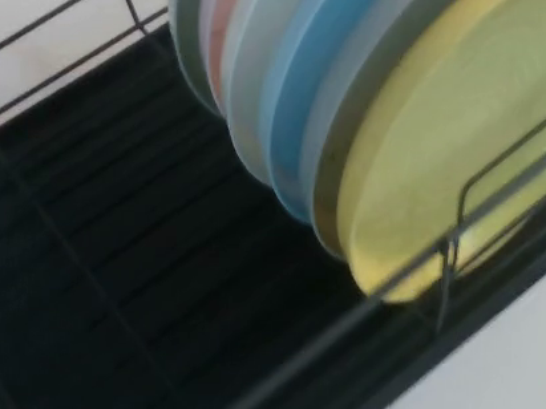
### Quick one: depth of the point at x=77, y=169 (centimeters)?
55.3

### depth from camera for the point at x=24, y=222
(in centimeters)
54.0

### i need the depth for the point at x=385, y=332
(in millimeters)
438

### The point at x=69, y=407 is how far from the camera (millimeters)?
460

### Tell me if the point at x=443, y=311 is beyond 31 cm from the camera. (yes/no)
Yes.

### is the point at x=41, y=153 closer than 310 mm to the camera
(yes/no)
No.

